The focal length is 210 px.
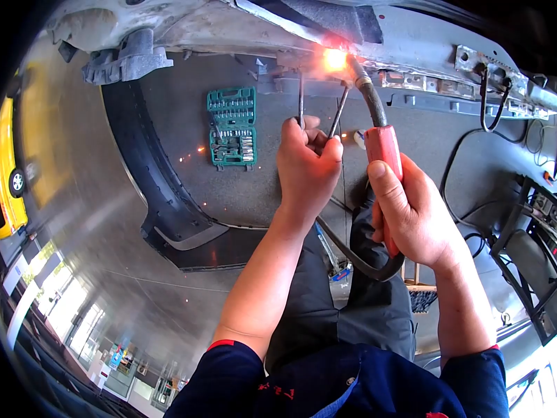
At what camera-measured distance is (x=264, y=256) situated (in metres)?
0.286

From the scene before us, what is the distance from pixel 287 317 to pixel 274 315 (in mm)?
239

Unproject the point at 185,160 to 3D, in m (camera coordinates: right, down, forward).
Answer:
(-0.551, -0.283, 1.150)

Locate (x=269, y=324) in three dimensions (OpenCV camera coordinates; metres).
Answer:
(-0.019, 0.175, 0.293)

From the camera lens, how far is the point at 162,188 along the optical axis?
1.119m

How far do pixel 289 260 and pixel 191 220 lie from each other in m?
1.007

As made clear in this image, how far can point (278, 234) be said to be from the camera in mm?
279

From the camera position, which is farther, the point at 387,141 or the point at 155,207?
the point at 155,207

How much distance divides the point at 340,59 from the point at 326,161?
13.9 centimetres

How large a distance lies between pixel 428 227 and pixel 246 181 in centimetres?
102.3

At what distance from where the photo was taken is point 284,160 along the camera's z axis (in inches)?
10.38

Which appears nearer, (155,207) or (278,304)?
(278,304)

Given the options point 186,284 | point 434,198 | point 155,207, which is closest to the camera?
point 434,198

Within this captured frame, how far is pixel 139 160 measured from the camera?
102.5cm

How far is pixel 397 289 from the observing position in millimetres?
497

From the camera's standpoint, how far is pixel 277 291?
0.945 feet

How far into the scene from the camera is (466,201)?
882mm

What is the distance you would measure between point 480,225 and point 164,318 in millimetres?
3190

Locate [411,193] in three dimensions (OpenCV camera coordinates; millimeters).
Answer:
(124, -15, 172)

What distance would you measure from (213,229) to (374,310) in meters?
1.079

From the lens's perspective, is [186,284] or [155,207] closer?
[155,207]

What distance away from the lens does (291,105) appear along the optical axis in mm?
897

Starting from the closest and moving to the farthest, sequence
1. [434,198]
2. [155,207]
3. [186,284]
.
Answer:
1. [434,198]
2. [155,207]
3. [186,284]
